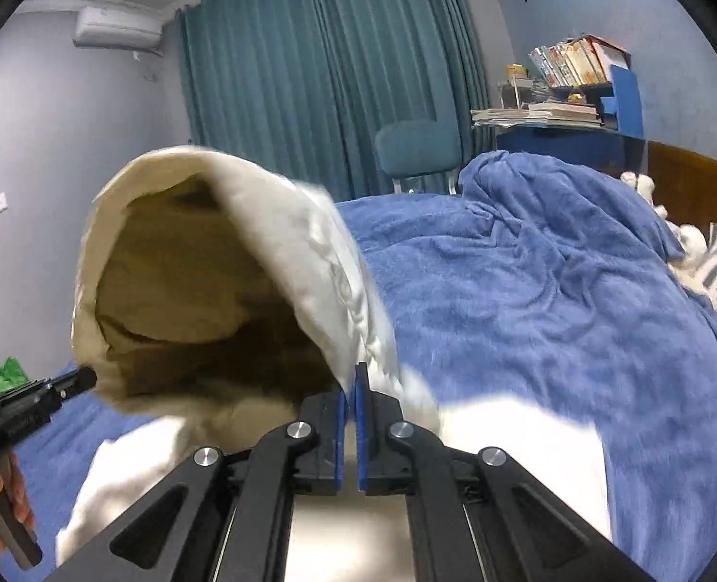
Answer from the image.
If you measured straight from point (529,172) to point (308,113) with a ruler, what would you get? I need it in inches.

approx. 68.2 inches

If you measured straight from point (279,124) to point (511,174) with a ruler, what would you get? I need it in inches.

approx. 71.4 inches

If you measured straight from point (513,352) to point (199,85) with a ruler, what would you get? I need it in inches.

approx. 103.6 inches

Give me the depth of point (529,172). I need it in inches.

approx. 23.1 inches

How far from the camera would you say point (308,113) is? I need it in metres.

approx. 1.810 metres

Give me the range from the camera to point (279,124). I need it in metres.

approx. 1.860 metres

